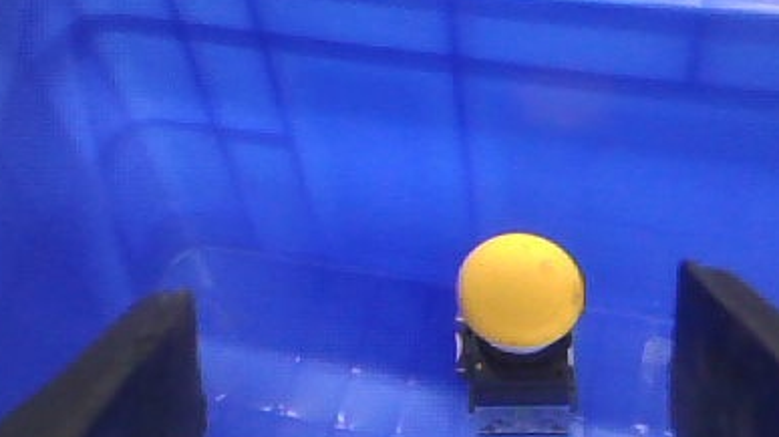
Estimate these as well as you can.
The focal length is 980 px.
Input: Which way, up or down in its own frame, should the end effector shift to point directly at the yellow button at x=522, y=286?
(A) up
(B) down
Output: (B)
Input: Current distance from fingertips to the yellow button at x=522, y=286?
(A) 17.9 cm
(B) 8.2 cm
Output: (A)
